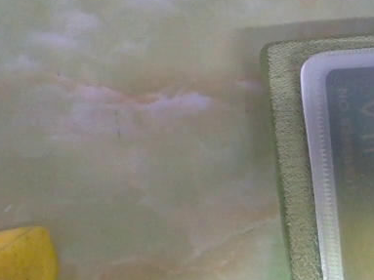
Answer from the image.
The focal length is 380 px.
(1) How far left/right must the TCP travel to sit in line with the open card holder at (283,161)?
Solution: 1.4cm to the right
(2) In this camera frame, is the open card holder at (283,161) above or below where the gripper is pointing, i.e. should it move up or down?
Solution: up
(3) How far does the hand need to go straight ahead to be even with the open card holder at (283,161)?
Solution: 0.8cm
